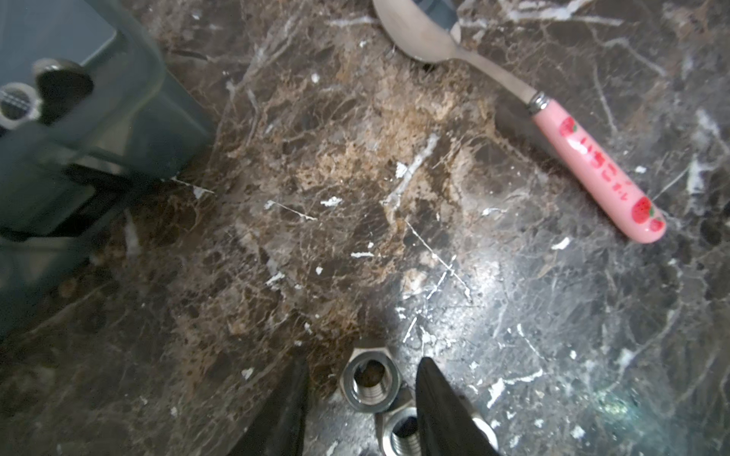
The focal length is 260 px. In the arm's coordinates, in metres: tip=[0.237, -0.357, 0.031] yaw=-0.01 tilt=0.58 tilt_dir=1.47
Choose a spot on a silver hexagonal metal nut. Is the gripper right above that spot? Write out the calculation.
Silver hexagonal metal nut: pixel (369, 381)
Going straight down, the gripper lands at: (358, 364)
Error right in the image ~ 0.005 m
Error up in the image ~ -0.011 m
Image right, in the arm's axes = (cos(yaw), sin(yaw)) = (cos(-0.01), sin(-0.01)) = (1.000, -0.010)
Image up, in the arm's axes = (-sin(yaw), cos(yaw)) = (0.010, 1.000)
Move = error right * image right + error up * image up = 0.005 * (1.000, -0.010) + (-0.011) * (0.010, 1.000) = (0.005, -0.011) m
Goal = tip + move = (0.237, -0.357) + (0.005, -0.011) = (0.242, -0.368) m
Distance to move = sqrt(0.005**2 + (-0.011)**2) = 0.012 m
Lined up (within 0.02 m)? 0.012 < 0.02, so yes
